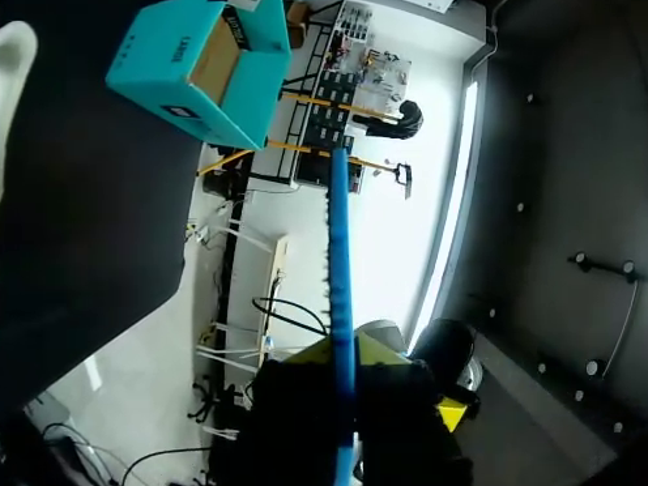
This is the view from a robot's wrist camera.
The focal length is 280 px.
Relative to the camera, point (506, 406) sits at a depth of 2.213 metres.
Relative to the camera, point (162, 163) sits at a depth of 0.462 metres.
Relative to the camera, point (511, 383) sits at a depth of 2.021 metres.
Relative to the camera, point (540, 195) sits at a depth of 2.400 metres.
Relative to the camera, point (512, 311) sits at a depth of 2.621 metres.
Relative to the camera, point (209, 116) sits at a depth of 0.379 metres.
